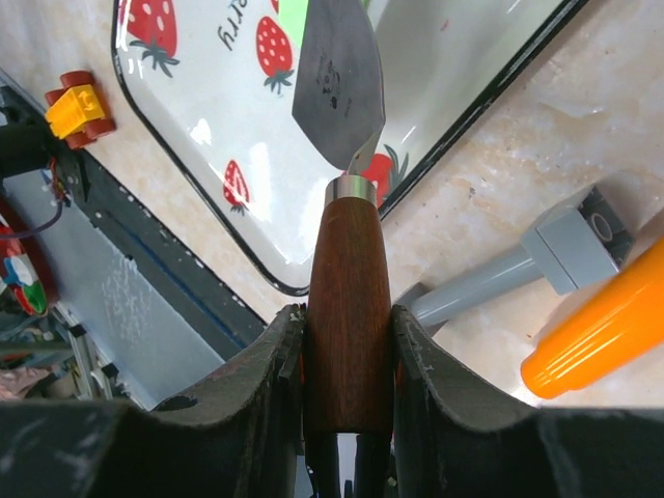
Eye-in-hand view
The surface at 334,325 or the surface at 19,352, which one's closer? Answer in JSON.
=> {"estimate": "surface at 334,325"}
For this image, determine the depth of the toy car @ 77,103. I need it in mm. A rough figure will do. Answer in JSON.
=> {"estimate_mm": 453}
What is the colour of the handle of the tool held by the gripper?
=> Dark brown
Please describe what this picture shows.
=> A dark gripper holds a trowel with a brown wooden handle above a white tray decorated with strawberries, with a grey toy hammer, an orange object and a small toy vehicle nearby on a pale, stone-patterned surface.
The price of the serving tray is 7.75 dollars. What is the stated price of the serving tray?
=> The stated price of the serving tray is 7.75 dollars.
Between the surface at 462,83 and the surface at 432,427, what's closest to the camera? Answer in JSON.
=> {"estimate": "surface at 432,427"}
